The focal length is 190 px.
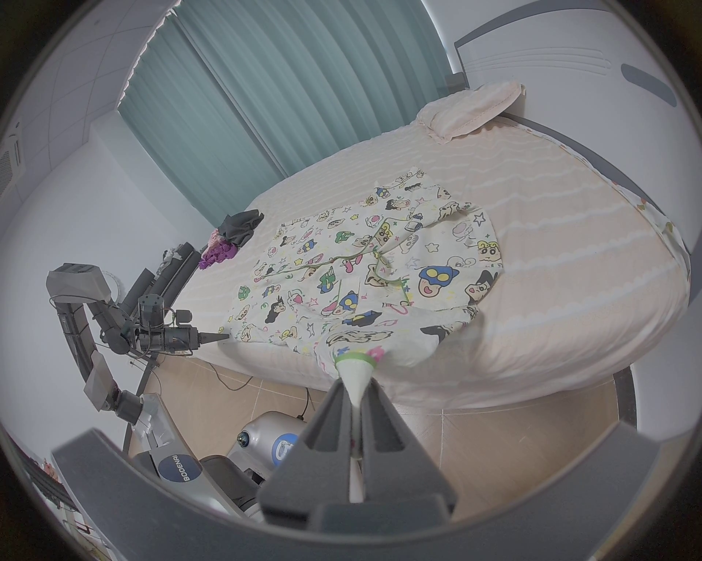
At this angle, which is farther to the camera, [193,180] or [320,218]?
[193,180]

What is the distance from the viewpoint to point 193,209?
2.013 meters

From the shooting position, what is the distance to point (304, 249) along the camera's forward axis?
0.486 meters

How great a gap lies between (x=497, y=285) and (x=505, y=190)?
0.784 ft

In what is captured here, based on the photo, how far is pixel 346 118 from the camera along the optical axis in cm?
125.7

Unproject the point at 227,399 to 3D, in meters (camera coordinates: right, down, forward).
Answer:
(-0.679, 0.652, 0.825)

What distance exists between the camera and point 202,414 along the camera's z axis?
81.7 cm

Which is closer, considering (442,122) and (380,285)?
(380,285)

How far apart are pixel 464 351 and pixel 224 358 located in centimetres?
60.8

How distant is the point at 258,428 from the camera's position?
400 mm

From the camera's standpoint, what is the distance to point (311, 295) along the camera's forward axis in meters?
0.356

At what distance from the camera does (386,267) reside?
0.298 metres

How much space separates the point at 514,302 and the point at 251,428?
645 mm

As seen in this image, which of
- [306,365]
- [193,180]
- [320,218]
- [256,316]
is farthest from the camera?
[193,180]

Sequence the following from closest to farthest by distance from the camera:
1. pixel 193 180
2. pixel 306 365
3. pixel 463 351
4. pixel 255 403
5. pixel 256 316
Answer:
pixel 463 351
pixel 306 365
pixel 256 316
pixel 255 403
pixel 193 180

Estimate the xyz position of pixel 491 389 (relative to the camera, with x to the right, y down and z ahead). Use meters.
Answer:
(0.212, 0.162, 0.219)

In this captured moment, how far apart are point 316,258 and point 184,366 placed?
5.758 feet

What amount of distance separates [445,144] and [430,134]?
0.190 meters

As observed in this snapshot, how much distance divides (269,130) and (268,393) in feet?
6.631

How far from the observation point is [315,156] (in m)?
1.550

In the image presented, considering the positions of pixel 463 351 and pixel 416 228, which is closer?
pixel 463 351

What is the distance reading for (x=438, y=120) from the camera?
0.587m

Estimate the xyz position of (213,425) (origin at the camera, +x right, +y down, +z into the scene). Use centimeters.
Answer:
(-76.2, 80.3, 74.4)
